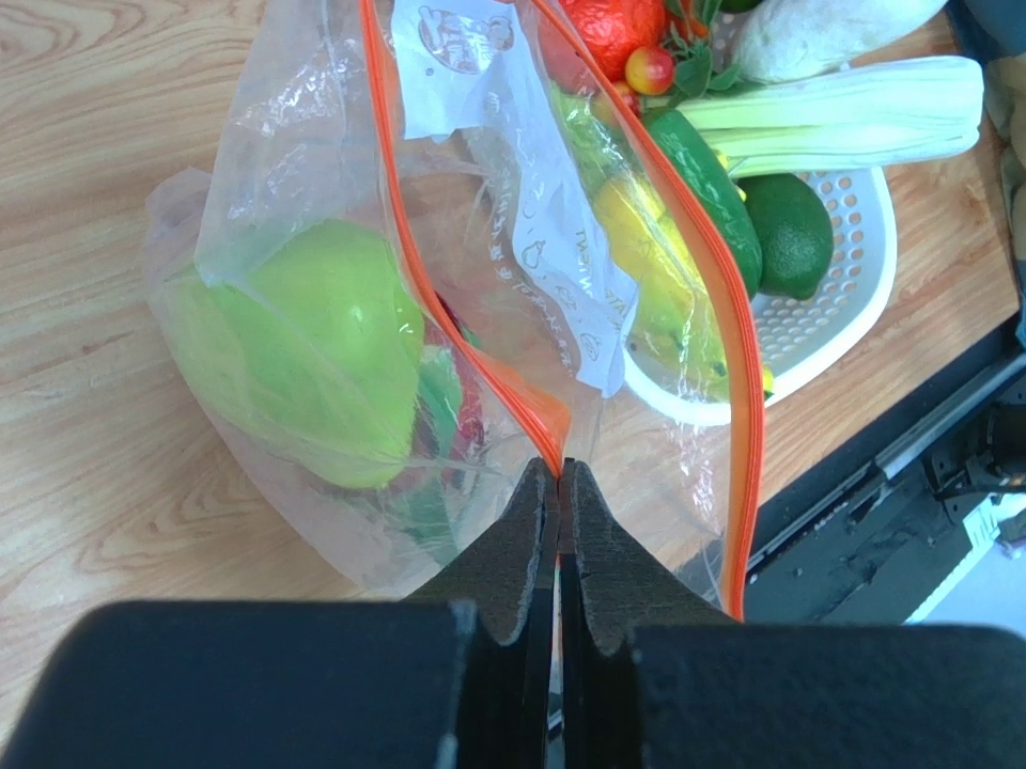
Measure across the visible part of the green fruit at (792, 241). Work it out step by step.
Actual size: about 7.8 cm
Edge pixels: (779, 175), (804, 298)
Apparent size = sqrt((804 - 779)^2 + (298 - 175)^2) = 126 px
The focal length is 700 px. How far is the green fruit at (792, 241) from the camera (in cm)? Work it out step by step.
Depth = focal length * actual size / apparent size = 700 * 7.8 / 126 = 43.3 cm
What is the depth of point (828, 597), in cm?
50.7
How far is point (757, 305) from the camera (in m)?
0.456
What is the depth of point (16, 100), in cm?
28.5
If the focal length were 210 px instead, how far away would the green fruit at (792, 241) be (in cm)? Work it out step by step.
Depth = focal length * actual size / apparent size = 210 * 7.8 / 126 = 13.0 cm
